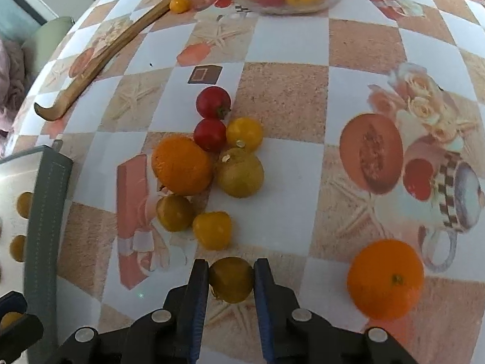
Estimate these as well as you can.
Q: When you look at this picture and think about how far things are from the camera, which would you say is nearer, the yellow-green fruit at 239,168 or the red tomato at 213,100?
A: The yellow-green fruit is nearer the lens.
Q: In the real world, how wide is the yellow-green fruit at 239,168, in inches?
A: My estimate is 1.0 inches.
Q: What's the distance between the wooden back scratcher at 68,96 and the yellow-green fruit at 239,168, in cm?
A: Best guess: 24.2 centimeters.
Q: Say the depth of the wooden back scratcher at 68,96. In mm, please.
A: 234 millimeters from the camera.
